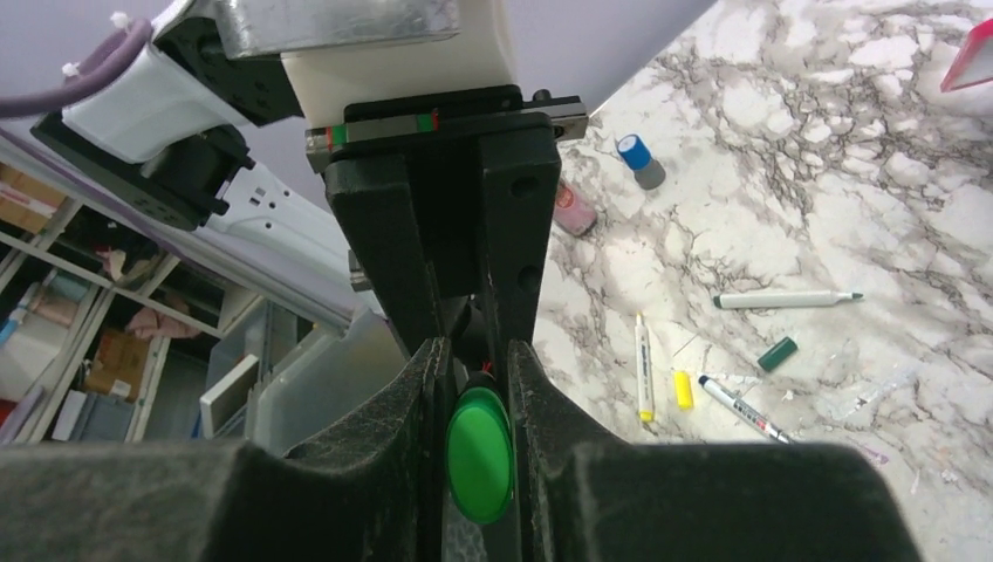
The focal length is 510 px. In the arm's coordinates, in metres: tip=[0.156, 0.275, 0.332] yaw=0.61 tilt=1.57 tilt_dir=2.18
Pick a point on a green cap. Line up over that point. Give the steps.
Green cap: pixel (480, 450)
Going straight down, the gripper lands at: (784, 546)
Error right in the picture ≈ 0.012 m, after correcting for the viewing angle (in raw pixels, the point is left of the landing spot)
Error up in the picture ≈ -0.037 m, after correcting for the viewing angle (in raw pixels, the point is above the landing spot)
Picture right, in the arm's axes = (cos(yaw), sin(yaw)) = (cos(0.61), sin(0.61)) = (0.820, 0.573)
Picture up, in the arm's axes = (-sin(yaw), cos(yaw)) = (-0.573, 0.820)
Move = error right × picture right + error up × picture up = 0.012 × (0.820, 0.573) + (-0.037) × (-0.573, 0.820) = (0.031, -0.023) m
Goal = tip + move = (0.156, 0.275) + (0.031, -0.023) = (0.187, 0.252) m
Length of the move = √(0.031² + (-0.023)²) = 0.039 m
Lined up to begin with (within 0.02 m)? 0.039 ≥ 0.02, so no
